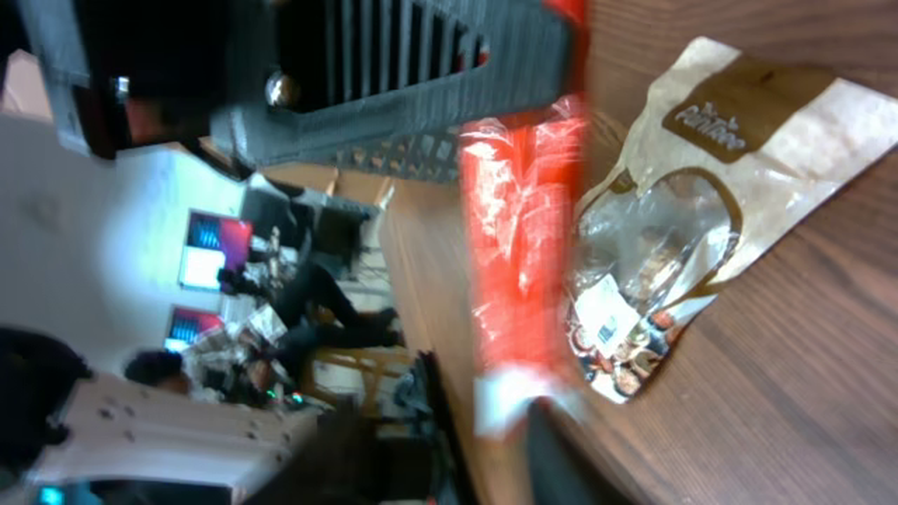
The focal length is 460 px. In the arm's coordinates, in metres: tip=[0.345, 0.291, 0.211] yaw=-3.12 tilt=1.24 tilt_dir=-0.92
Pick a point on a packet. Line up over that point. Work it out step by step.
Packet: pixel (759, 132)
Spot straight below the gripper: (890, 443)
Gap right in the image: about 0.001 m
Gap up in the image: about 0.159 m
Image right, in the arm's axes = (cos(yaw), sin(yaw)) = (cos(-3.12), sin(-3.12)) = (-1.000, -0.022)
Image up, in the arm's axes = (-sin(yaw), cos(yaw)) = (0.022, -1.000)
Move = gap right * image right + gap up * image up = 0.001 * (-1.000, -0.022) + 0.159 * (0.022, -1.000) = (0.002, -0.159) m
Target = tip + move = (0.345, 0.291) + (0.002, -0.159) = (0.347, 0.132) m
Length of the move = sqrt(0.002^2 + (-0.159)^2) = 0.159 m
Lined up before the move (within 0.02 m)? 0.159 >= 0.02, so no
